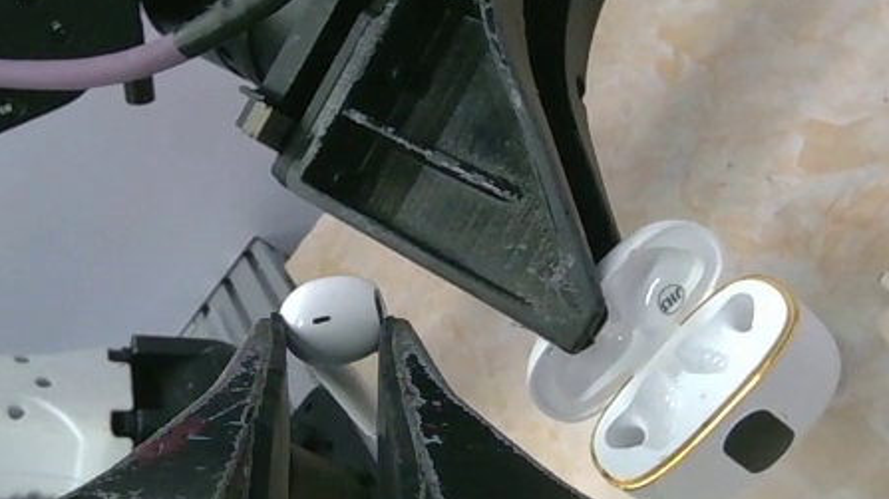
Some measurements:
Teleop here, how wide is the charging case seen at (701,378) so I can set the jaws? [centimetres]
roughly 4.7cm

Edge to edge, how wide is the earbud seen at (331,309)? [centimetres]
It's about 1.6cm across.

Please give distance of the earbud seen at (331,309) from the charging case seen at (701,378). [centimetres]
Close to 8.2cm.

